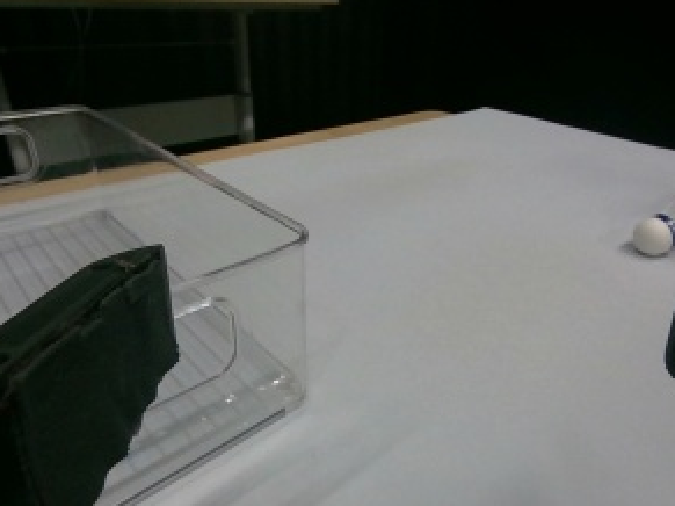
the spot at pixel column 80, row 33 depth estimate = 163.1 cm
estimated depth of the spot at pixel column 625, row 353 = 24.8 cm
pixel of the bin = column 265, row 316
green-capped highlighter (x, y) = Green-capped highlighter not found
